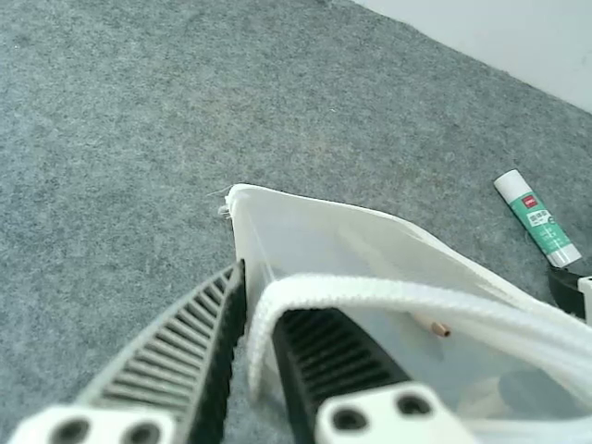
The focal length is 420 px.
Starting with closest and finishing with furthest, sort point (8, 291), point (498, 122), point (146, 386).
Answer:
1. point (146, 386)
2. point (8, 291)
3. point (498, 122)

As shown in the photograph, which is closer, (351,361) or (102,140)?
(351,361)

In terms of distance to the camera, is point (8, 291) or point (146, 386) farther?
point (8, 291)

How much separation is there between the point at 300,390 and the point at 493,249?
289mm

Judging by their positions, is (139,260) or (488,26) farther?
(488,26)

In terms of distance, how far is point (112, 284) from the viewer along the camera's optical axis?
26.3 centimetres

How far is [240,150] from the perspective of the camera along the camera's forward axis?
343mm

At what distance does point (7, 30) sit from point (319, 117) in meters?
0.279

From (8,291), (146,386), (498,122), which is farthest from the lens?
(498,122)

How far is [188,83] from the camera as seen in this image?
1.190ft

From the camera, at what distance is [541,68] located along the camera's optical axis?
0.413 metres

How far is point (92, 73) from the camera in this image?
349 mm

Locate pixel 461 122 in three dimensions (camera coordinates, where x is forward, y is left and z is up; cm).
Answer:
(38.0, -14.9, 9.5)

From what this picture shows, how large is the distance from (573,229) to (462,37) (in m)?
0.217

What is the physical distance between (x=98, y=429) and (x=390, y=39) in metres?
0.433

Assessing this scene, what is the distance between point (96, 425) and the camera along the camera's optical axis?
70 millimetres

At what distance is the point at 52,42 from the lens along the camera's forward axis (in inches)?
14.10

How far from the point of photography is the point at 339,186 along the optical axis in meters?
0.340

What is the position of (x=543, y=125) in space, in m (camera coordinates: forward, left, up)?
(0.390, -0.230, 0.095)

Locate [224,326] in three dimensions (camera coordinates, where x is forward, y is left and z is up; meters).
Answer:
(0.103, 0.018, -0.025)

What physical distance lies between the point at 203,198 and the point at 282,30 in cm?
20.0

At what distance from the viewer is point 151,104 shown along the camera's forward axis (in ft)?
1.143

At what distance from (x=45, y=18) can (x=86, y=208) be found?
0.682ft
